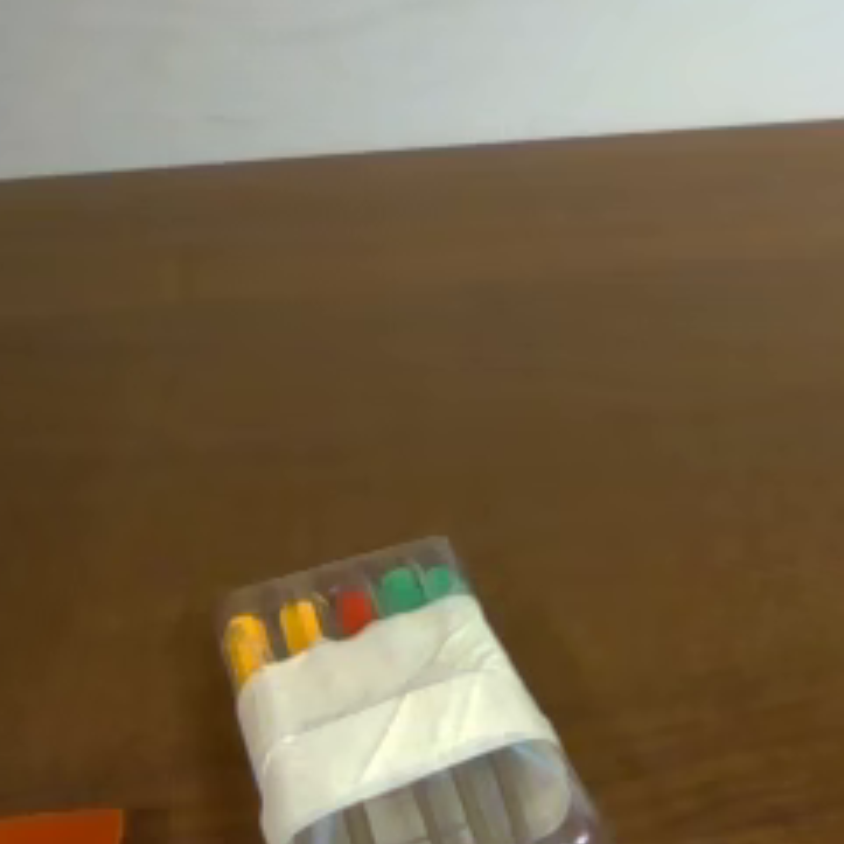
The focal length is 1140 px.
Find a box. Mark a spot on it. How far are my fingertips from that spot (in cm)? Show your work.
Where the fingertips would meet: at (441, 695), depth ≈ 9.5 cm
Box: at (429, 817), depth ≈ 23.8 cm
Ahead = object depth - fingertip depth = 23.8 - 9.5 = 14.3 cm
Right of the fingertips ≈ -0.4 cm
Down from the fingertips ≈ 7.7 cm
Total distance = sqrt(ahead^2 + right^2 + down^2) = sqrt(14.3^2 + (-0.4)^2 + 7.7^2) = 16.2 cm
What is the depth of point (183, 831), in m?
0.270
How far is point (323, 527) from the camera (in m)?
0.362
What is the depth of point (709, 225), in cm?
53.6
